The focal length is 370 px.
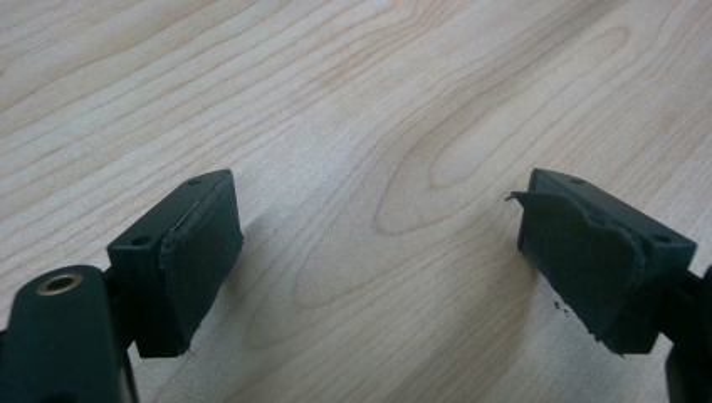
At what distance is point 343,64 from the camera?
129 millimetres

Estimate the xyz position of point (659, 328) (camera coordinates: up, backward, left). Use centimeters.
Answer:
(-2.2, -6.2, -5.2)

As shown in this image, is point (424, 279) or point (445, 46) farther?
point (445, 46)

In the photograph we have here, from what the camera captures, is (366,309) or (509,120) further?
(509,120)

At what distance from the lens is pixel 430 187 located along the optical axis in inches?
4.30

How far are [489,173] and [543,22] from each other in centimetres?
7.3

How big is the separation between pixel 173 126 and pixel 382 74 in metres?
0.072

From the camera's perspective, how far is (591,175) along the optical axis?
0.111m

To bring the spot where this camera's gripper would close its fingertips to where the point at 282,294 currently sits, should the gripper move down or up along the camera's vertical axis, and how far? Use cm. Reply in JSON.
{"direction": "down", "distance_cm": 2.3}

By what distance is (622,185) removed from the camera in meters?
0.110

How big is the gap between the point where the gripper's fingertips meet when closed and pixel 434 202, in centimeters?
1.4

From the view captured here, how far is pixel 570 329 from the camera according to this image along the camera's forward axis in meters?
0.093

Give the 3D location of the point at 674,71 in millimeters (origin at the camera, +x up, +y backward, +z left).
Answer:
(46, -129, -113)

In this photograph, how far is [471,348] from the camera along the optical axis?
91mm

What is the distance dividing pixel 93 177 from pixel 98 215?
0.54 inches

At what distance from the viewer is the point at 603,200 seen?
0.233 ft

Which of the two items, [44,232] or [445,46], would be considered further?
[445,46]

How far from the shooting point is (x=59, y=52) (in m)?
0.130

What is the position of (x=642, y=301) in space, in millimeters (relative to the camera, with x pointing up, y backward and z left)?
(-17, -61, -48)

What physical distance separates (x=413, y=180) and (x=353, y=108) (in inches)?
1.28

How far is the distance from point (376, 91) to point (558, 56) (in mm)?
68

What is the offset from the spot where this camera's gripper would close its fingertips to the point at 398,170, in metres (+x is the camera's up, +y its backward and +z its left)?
(0.011, 0.000, -0.003)

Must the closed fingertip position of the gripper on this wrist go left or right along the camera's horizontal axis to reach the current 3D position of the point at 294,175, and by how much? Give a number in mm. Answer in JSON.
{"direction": "left", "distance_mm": 28}

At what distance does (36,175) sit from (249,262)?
0.074m

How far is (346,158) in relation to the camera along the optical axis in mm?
113
